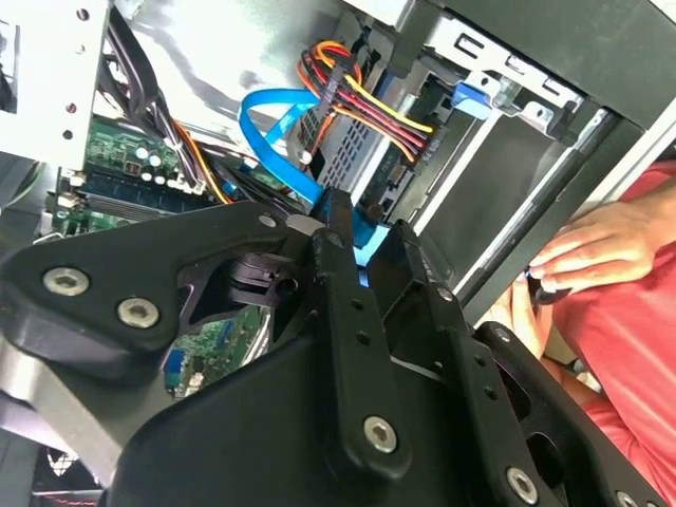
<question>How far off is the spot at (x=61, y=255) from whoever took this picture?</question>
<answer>Roughly 7.0 cm.</answer>
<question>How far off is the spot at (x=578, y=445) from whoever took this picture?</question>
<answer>Roughly 8.7 cm.</answer>
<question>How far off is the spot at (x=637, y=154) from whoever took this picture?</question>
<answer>Roughly 44.4 cm.</answer>
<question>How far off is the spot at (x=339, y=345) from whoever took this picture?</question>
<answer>Roughly 7.6 cm.</answer>
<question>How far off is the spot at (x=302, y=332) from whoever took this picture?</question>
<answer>Roughly 9.6 cm.</answer>
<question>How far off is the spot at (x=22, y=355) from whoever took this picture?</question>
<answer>Roughly 6.3 cm.</answer>
